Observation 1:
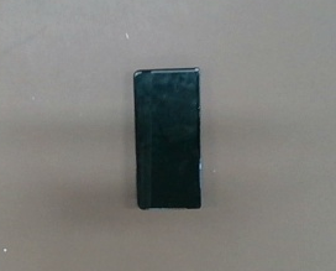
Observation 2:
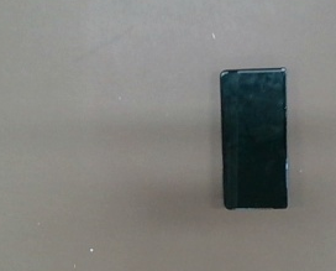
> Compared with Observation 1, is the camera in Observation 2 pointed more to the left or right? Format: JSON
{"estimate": "left"}
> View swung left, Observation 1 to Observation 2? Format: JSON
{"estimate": "yes"}
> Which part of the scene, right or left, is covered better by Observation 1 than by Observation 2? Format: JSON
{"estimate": "right"}
